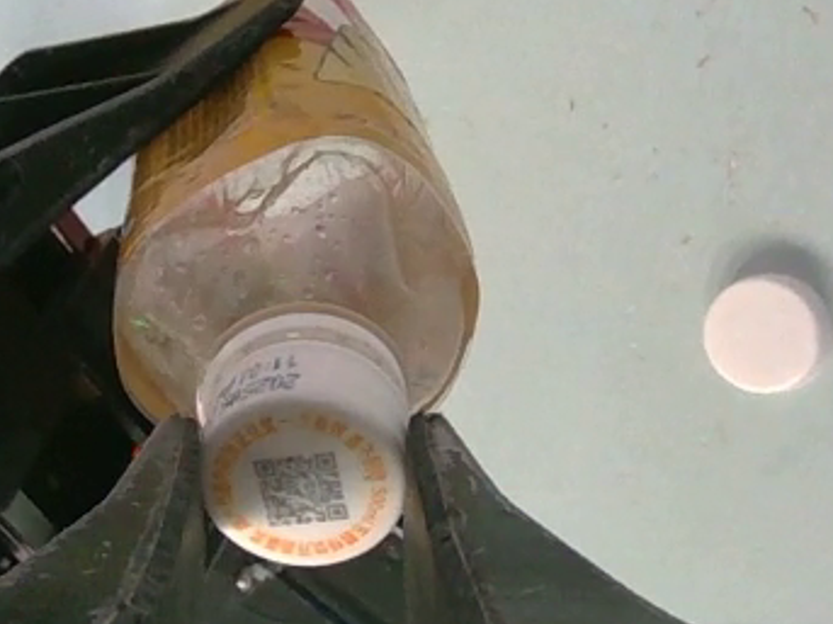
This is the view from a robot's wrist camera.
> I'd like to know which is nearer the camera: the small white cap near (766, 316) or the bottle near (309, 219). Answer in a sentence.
Between the small white cap near (766, 316) and the bottle near (309, 219), the lens is nearest to the bottle.
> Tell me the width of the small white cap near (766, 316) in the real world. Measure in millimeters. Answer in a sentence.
To grasp the small white cap near (766, 316), the gripper must open about 39 mm.
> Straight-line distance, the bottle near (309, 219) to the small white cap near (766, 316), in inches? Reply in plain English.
Straight-line distance, the bottle near (309, 219) to the small white cap near (766, 316): 9.2 in.
